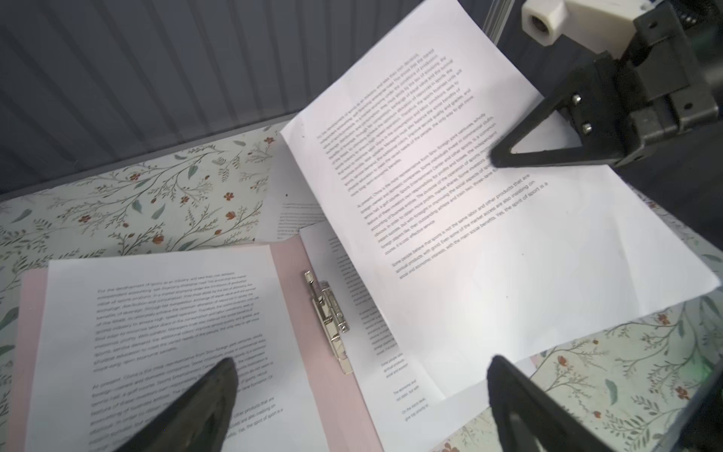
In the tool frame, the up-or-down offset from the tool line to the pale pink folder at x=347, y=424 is 22 centimeters down.
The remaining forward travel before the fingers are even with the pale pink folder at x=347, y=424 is 10 centimeters.
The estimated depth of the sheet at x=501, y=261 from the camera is 21 centimeters.
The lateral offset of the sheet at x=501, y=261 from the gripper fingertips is 12 centimeters to the right.
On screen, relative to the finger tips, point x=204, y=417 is lower.
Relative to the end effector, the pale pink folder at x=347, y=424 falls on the left.
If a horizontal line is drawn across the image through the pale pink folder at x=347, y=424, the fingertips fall above it.
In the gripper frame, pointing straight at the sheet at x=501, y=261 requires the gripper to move down.
